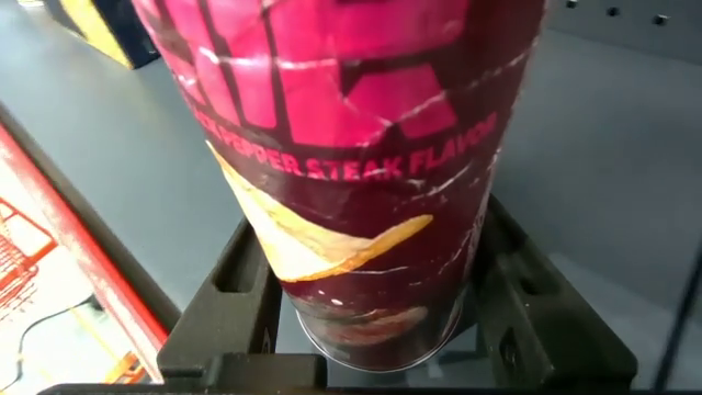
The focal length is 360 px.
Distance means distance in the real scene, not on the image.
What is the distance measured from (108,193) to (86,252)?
0.05 metres

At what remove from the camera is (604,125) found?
20.2 centimetres

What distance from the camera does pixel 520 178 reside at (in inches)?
7.66

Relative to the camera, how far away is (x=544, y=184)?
0.625ft

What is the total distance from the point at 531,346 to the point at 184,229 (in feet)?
0.58

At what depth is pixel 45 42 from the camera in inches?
14.25

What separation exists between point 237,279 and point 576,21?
0.892 ft

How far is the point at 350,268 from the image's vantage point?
0.233 ft

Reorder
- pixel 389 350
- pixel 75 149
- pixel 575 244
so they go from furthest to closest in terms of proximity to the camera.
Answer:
pixel 75 149 → pixel 575 244 → pixel 389 350

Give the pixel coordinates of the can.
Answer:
(362,165)

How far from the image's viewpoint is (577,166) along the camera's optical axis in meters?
0.19

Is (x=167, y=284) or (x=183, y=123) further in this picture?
(x=183, y=123)

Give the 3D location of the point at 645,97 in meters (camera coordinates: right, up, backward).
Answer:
(0.170, 0.056, -0.207)

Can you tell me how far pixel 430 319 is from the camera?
9.8 cm

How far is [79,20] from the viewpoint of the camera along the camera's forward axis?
0.30 meters

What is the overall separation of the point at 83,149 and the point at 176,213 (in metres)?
0.11

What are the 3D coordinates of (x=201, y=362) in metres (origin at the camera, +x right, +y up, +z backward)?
(-0.029, -0.033, -0.071)

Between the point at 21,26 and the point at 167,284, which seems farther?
the point at 21,26
